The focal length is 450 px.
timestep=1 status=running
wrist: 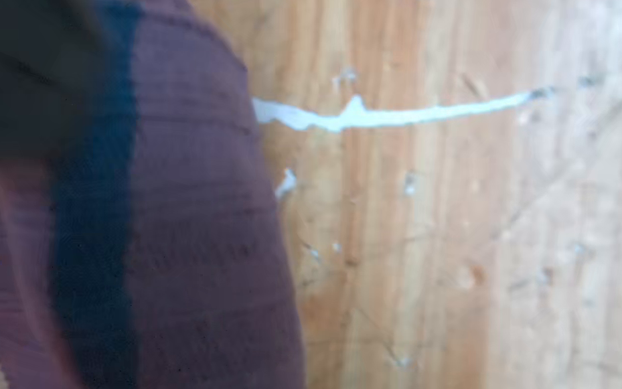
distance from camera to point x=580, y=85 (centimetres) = 8.7
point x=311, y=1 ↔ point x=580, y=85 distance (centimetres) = 4.8
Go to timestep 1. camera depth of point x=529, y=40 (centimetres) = 8.7
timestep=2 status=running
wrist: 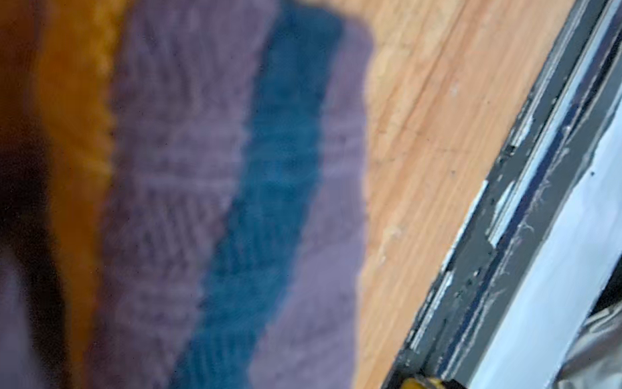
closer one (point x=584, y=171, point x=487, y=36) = point x=487, y=36
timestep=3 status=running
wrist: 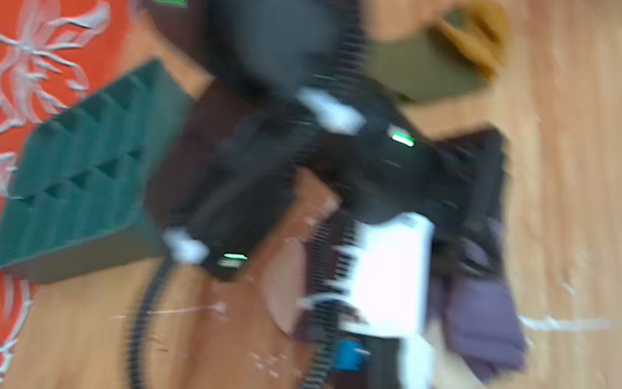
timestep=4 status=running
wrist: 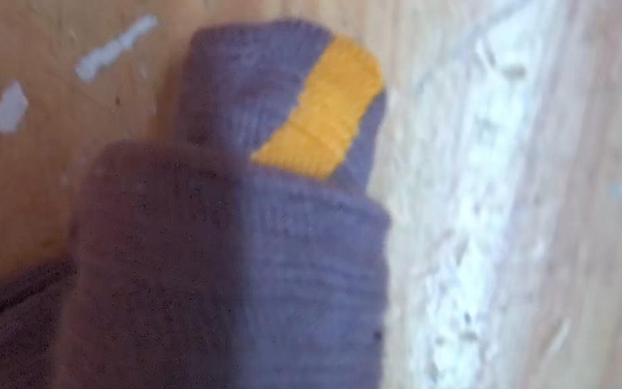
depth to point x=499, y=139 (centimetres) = 9.0
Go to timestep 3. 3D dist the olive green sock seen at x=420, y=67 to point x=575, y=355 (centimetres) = 25.1
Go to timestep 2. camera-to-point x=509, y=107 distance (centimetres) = 16.9
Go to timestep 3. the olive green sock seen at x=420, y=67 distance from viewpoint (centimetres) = 45.0
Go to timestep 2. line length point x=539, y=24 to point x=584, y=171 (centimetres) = 15.0
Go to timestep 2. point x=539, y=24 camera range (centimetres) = 16.2
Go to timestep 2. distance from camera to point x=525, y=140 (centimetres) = 20.7
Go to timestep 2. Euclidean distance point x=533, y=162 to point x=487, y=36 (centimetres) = 10.4
